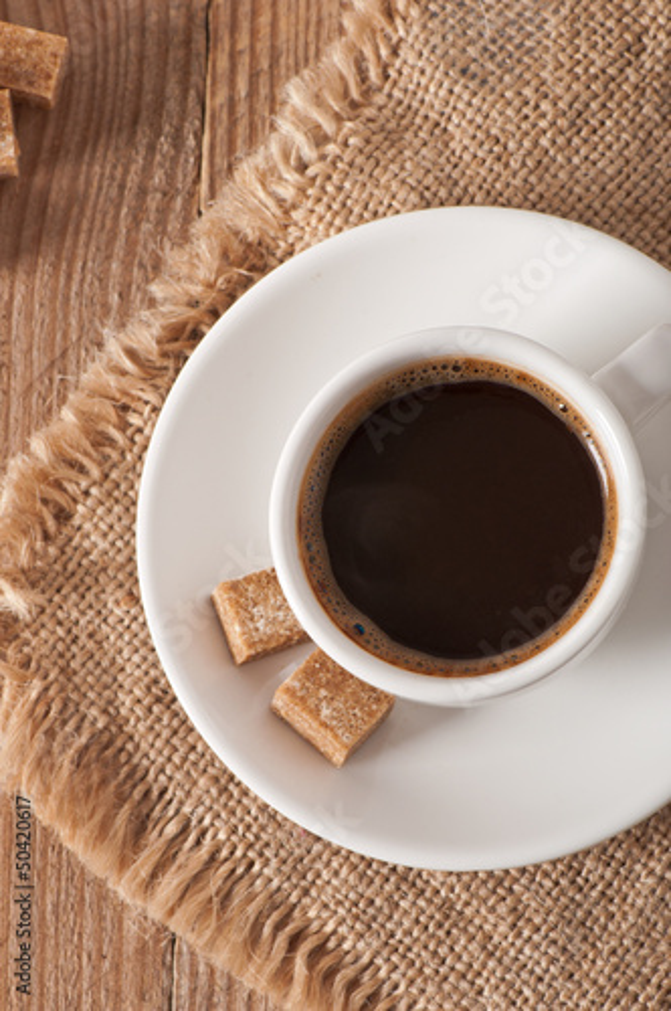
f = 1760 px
How long would a straight line from the cup rim at (x=504, y=354) to the brown sugar cube at (x=330, y=706) be (centimeters)?
Close to 7.6 cm.
How long would a straight line from the spot at (x=631, y=478) to the spot at (x=457, y=775) be (centimeters)?
Close to 7.0 cm.
How long would a straight line from the spot at (x=556, y=41) to the spot at (x=110, y=312) be (centimeters)?
Close to 11.7 cm.
Give the depth of the brown sugar cube at (x=330, y=706) relative to the camera. (in centimeters)
That's 34.4 cm.
Depth of the cup rim from the viewer (centimeters)?
32.7 cm from the camera.
The spot at (x=556, y=41) — depth (centimeters)?
The depth is 38.0 cm.
For the spot at (x=110, y=312) and the spot at (x=457, y=775), which is farther from the camera?
the spot at (x=110, y=312)
How far is the spot at (x=631, y=478) from where the picture was taken (centimeters)?
The depth is 32.0 cm.
